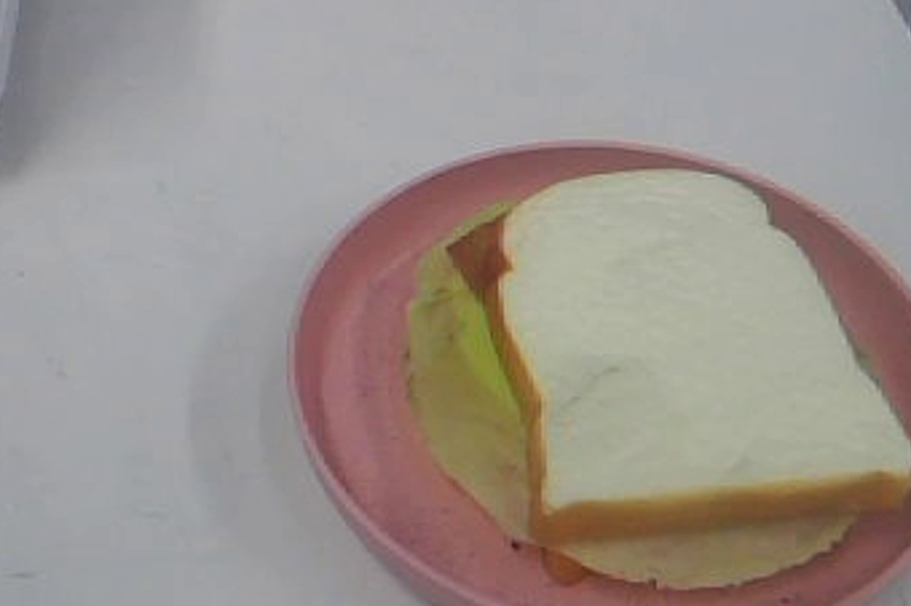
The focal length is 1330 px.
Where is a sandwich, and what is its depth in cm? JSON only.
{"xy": [641, 384], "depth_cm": 40.0}
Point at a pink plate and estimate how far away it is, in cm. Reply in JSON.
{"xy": [411, 513], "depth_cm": 42.3}
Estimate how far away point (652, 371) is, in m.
0.403
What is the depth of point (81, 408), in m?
0.461
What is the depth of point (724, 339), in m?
0.411
